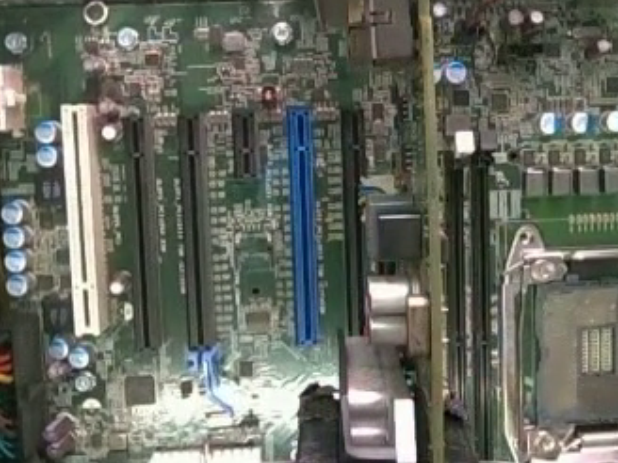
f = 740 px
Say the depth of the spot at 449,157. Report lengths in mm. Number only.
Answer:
280
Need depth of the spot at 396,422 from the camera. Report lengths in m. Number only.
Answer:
0.118
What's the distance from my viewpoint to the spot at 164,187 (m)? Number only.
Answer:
0.287
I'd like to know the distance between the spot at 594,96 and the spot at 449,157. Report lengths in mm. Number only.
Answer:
63
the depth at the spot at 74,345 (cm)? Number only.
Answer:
29.2
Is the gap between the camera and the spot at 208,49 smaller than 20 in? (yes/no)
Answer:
Yes.
